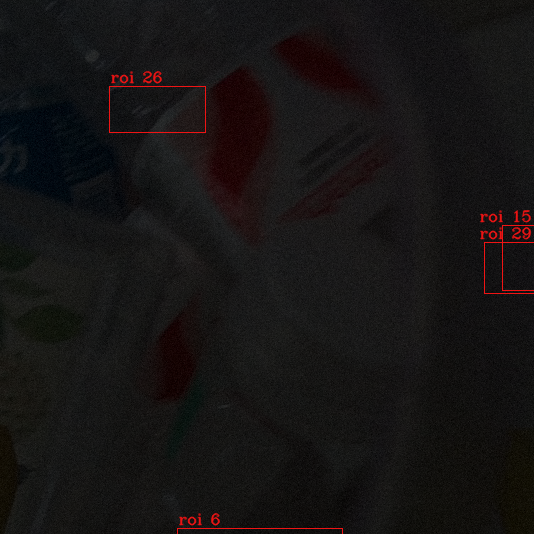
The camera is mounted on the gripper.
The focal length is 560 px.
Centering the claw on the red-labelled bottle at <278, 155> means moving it 0.2 inches to the right and 1.4 inches up.
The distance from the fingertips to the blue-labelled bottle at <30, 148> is 6.0 inches.
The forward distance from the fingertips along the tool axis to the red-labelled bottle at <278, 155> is 2.0 inches.
